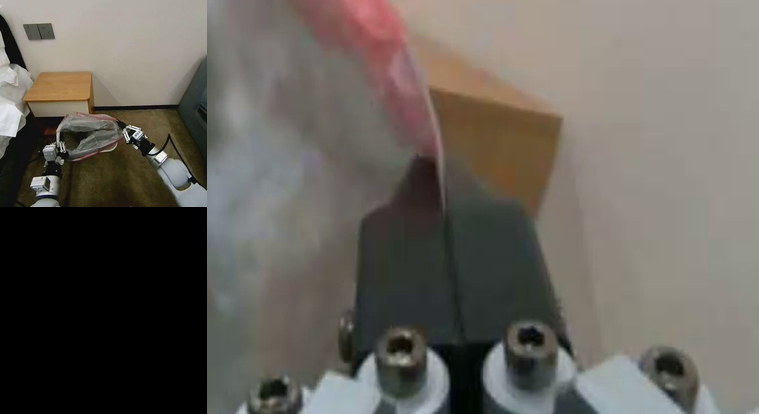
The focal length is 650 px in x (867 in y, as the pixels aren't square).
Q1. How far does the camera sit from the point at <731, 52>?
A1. Looks like 23 inches.

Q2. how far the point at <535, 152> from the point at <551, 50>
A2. approx 4 inches

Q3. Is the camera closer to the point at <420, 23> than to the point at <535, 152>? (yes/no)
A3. no

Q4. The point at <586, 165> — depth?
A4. I'd say 25 inches.

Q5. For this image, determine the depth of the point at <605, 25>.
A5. Depth: 25 inches.

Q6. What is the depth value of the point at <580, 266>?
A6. 26 inches, roughly.

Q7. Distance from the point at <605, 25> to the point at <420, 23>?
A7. Somewhere around 8 inches.

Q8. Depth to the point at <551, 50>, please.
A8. About 26 inches.

